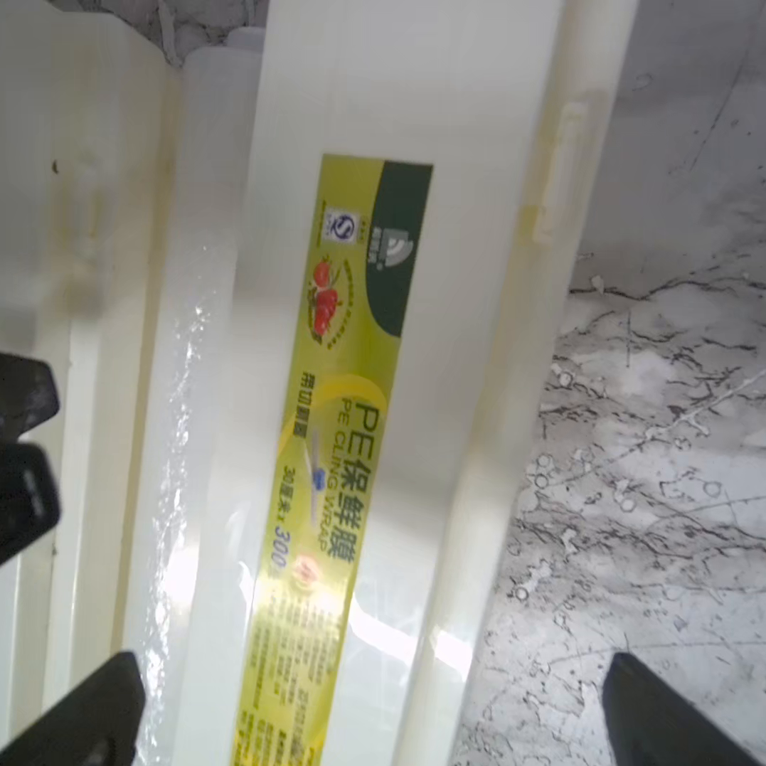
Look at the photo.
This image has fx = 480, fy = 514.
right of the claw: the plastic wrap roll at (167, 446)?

no

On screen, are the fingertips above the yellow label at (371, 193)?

no

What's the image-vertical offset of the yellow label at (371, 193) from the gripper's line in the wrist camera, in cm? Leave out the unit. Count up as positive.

8.1

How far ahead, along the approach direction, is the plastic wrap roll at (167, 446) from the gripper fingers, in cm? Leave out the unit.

9.9

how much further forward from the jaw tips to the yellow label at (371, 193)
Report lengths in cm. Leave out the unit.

6.9

